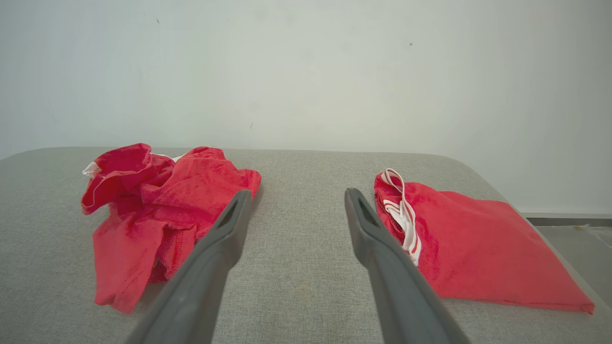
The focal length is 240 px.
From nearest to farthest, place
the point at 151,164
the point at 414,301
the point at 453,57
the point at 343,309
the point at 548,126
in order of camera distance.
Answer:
the point at 414,301, the point at 343,309, the point at 151,164, the point at 453,57, the point at 548,126

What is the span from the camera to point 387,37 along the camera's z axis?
497mm

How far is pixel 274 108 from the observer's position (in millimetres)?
594

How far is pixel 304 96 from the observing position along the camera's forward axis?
1.884 feet

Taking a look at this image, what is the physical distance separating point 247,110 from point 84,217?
1.348 ft

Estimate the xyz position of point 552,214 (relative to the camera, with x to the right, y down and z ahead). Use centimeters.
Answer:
(77.7, 7.7, 70.8)

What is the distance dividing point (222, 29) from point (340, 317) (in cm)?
59.3

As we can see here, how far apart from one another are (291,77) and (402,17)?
0.863ft

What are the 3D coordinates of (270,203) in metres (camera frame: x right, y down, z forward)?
(-0.051, 0.018, 0.332)

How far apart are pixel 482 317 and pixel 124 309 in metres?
0.326

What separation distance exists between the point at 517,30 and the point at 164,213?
0.730 m

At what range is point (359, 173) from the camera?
412mm

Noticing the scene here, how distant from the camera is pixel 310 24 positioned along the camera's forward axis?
49.3 cm

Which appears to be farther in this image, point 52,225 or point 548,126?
point 548,126

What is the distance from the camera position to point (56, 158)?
44.5 cm

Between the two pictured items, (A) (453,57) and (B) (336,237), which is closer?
(B) (336,237)

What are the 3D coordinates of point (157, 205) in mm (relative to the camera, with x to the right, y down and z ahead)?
(-164, 16, 254)

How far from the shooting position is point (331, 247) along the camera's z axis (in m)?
0.273

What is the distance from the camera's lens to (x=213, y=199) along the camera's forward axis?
268 millimetres

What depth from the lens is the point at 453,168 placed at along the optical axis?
0.459 metres

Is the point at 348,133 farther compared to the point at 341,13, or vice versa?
the point at 348,133

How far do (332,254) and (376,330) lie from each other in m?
0.085

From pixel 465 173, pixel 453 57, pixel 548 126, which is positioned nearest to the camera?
pixel 465 173
